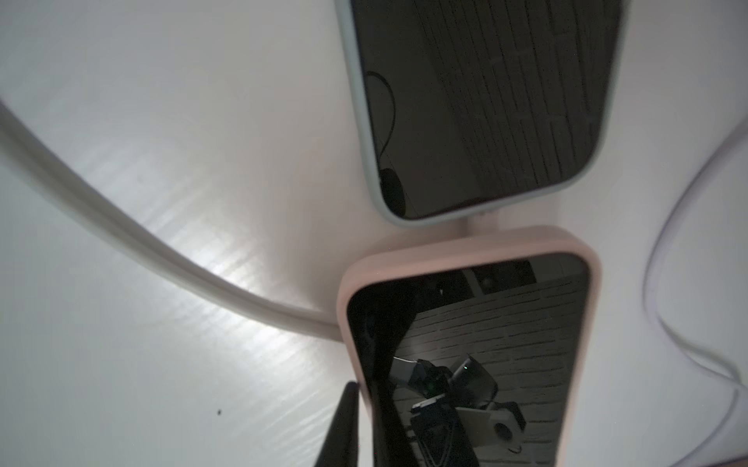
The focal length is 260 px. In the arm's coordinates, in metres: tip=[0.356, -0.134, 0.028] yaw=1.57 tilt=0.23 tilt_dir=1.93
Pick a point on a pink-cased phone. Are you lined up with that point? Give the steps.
Pink-cased phone: pixel (497, 247)
Going straight down, the gripper lands at: (361, 353)
Gap right in the picture: about 0.037 m
Gap up in the picture: about 0.051 m
Picture right, in the arm's axes = (cos(yaw), sin(yaw)) = (cos(1.57), sin(1.57)) = (0.001, 1.000)
Picture up, in the arm's axes = (-sin(yaw), cos(yaw)) = (-1.000, 0.001)
Move = gap right * picture right + gap up * picture up = 0.037 * (0.001, 1.000) + 0.051 * (-1.000, 0.001) = (-0.051, 0.037) m
Target = tip + move = (0.356, -0.134) + (-0.051, 0.037) = (0.305, -0.097) m
Length of the move = sqrt((-0.051)^2 + 0.037^2) = 0.063 m
Lined up (within 0.02 m)? 0.063 >= 0.02, so no
